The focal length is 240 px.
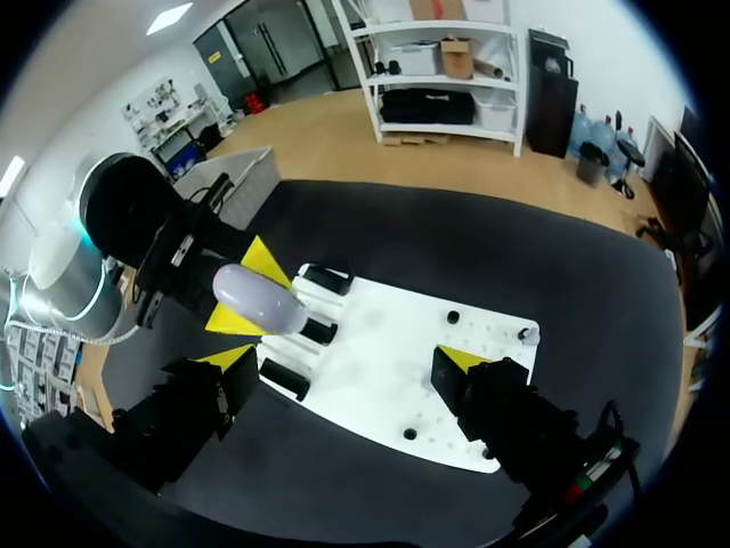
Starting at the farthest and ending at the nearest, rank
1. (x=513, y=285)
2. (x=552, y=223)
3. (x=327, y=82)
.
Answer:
(x=327, y=82)
(x=552, y=223)
(x=513, y=285)

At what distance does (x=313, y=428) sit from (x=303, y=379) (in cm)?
5.7

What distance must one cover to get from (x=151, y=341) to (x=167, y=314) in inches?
2.74

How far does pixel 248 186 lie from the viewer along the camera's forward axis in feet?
1.295

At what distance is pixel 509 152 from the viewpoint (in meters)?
1.414

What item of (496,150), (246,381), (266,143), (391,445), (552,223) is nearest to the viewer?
(246,381)

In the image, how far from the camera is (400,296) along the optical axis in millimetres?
259

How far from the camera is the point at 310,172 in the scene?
1845 mm

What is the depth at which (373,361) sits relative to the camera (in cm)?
22.7

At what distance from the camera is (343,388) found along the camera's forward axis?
21.9cm

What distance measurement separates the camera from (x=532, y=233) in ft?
0.838

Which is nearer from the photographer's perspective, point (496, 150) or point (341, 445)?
point (341, 445)

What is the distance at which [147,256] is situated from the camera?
129 millimetres

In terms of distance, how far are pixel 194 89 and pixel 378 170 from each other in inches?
164.35

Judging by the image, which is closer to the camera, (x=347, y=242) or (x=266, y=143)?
(x=347, y=242)

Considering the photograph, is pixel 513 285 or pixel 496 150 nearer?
pixel 513 285

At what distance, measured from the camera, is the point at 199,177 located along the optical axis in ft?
1.857

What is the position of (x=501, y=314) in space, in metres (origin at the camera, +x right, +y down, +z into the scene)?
(0.156, 0.051, 0.214)

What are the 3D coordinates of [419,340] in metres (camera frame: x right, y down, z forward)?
(0.067, 0.075, 0.227)

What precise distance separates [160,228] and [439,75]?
1747mm

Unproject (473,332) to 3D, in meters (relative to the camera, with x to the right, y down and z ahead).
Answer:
(0.123, 0.067, 0.214)

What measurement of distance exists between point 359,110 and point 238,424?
294.4 centimetres

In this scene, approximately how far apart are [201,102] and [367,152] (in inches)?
148.84
